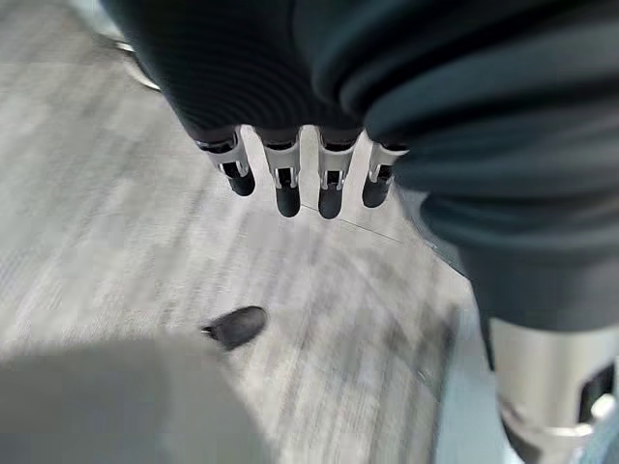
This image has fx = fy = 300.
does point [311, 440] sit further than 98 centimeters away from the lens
no

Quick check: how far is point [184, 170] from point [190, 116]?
52.0 centimeters

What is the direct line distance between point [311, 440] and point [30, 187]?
62.2 centimeters

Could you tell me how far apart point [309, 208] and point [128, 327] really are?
36.5 centimeters

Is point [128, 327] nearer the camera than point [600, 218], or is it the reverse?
point [600, 218]

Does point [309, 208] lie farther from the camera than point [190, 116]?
yes

